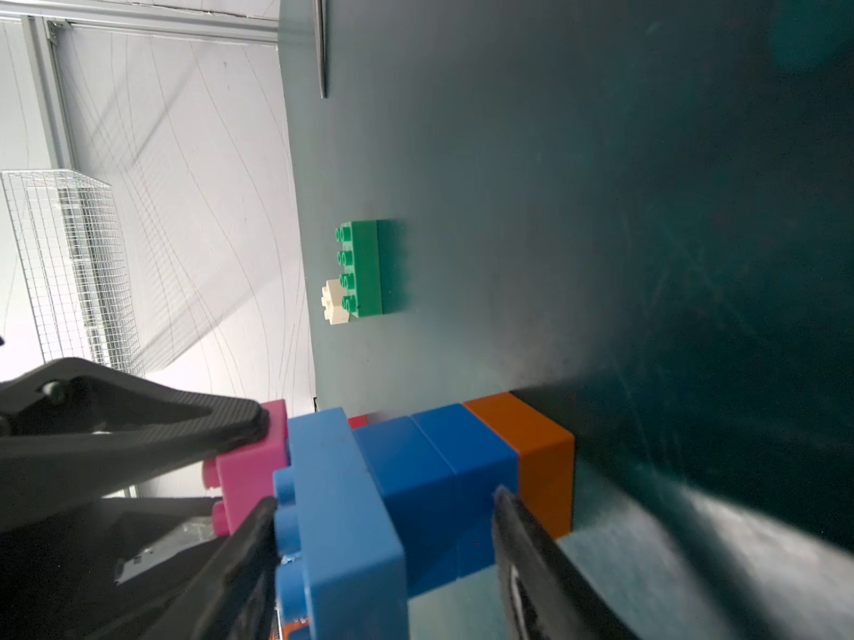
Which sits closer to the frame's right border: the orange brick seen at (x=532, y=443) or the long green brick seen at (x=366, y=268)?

the orange brick

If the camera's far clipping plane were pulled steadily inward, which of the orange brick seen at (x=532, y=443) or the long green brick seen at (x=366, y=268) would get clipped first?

the long green brick

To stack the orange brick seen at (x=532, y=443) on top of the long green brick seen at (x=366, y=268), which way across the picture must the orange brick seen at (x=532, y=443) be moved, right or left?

left

